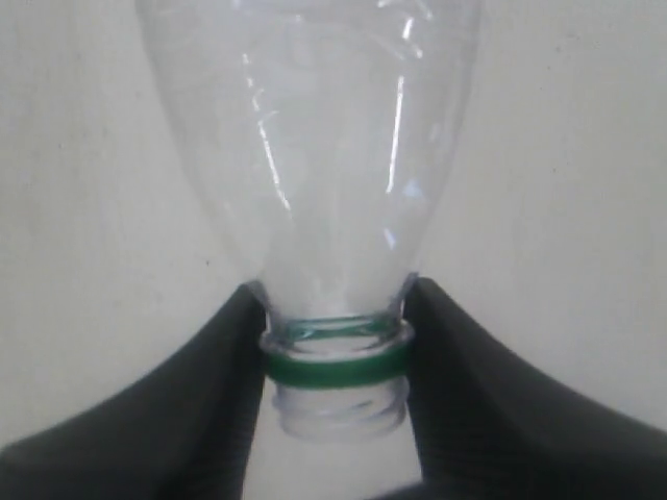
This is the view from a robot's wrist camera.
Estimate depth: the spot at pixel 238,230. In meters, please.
About 0.25 meters
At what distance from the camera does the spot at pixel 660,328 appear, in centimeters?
About 24 centimeters
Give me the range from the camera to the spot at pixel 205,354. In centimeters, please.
About 9 centimeters
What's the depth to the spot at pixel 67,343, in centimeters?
About 26 centimeters
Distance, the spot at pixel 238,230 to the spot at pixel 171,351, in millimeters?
About 70 millimeters
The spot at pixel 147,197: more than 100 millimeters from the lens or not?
Yes
